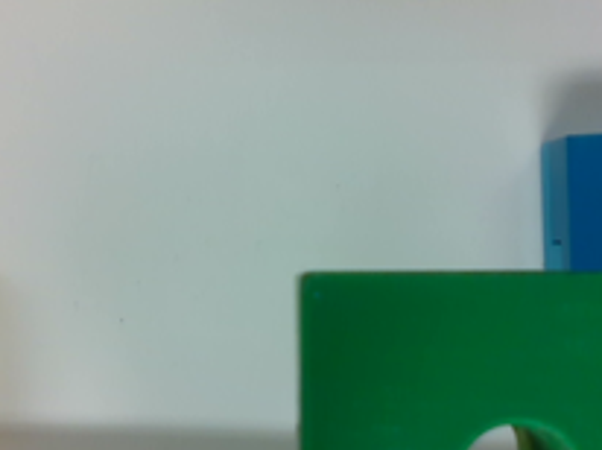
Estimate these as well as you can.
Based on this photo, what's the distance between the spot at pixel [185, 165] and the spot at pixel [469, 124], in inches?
About 4.0 in.
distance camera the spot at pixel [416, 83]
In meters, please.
About 0.318 m.
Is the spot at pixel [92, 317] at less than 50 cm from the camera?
Yep.
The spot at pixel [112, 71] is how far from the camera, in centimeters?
About 31.4 cm.
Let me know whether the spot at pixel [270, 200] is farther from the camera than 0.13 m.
Yep.
